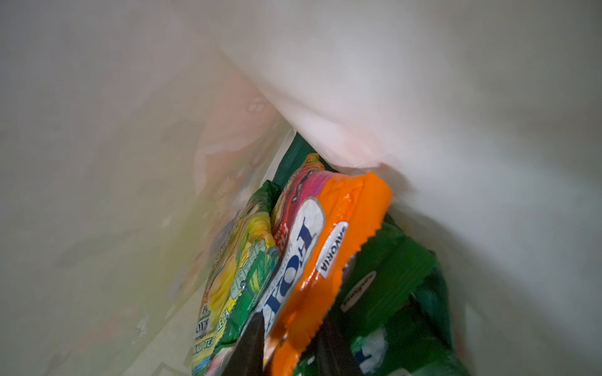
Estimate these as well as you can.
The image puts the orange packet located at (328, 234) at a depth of 87 millimetres.
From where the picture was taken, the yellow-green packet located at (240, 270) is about 159 millimetres away.
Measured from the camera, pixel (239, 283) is 155 millimetres away.
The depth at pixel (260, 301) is 122 millimetres.
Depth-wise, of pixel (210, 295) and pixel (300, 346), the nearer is pixel (300, 346).
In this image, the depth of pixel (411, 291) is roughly 85 millimetres.
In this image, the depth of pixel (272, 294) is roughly 110 millimetres.
